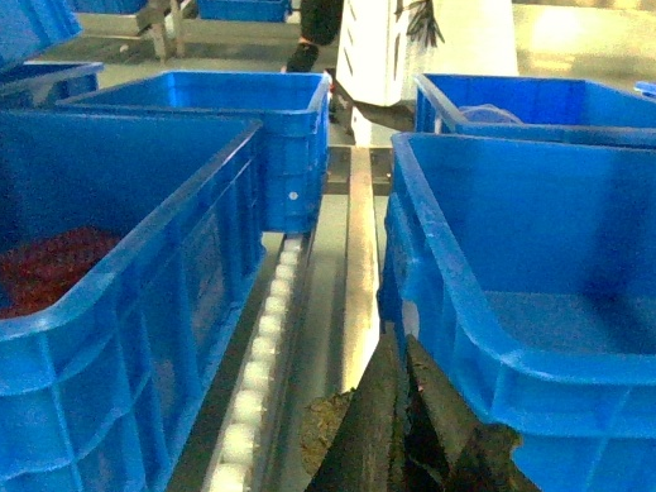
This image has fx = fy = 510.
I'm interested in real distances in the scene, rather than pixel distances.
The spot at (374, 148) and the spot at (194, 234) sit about 70.9 cm from each other.
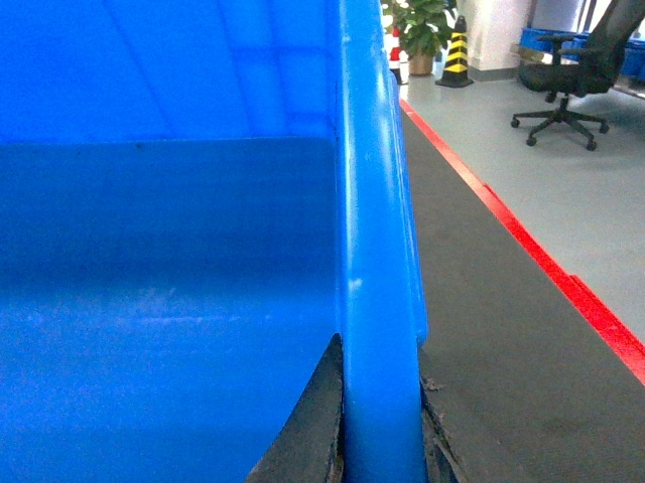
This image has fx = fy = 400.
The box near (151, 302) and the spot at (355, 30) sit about 21.2 cm from each other.
